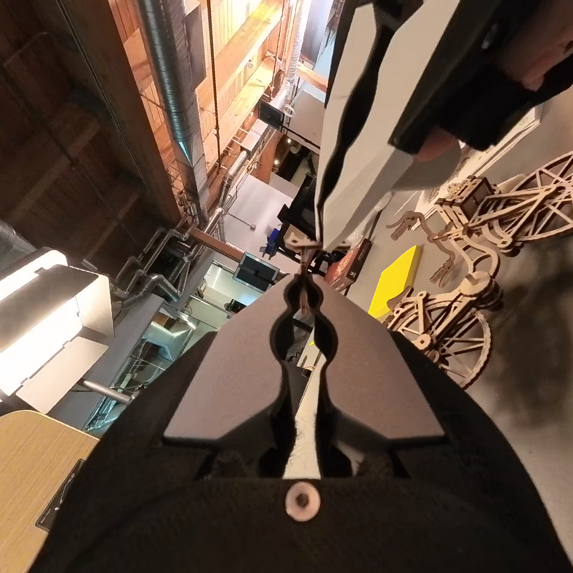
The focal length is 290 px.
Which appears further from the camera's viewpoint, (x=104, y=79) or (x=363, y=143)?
(x=104, y=79)

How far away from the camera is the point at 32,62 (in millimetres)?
2707

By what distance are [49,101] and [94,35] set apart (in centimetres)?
88.9

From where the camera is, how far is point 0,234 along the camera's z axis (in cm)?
239.5

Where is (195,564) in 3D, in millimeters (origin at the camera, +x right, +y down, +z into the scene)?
(-13, 42, 41)

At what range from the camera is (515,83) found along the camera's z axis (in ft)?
0.323

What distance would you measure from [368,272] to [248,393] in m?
0.444

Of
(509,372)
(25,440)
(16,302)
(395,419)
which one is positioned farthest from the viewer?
(16,302)

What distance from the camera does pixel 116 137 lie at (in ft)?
11.981

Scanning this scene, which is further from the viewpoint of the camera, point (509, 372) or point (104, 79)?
point (104, 79)

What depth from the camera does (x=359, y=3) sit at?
0.429 feet

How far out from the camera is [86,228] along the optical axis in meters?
4.053

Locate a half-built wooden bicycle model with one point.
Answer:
(483, 256)

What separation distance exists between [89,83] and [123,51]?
55.5 cm

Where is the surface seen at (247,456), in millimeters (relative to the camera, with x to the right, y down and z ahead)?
(-9, 41, 66)

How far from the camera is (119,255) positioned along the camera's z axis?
4.893 metres

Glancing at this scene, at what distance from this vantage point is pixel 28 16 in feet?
8.324

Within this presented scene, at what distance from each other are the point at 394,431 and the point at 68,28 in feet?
11.971
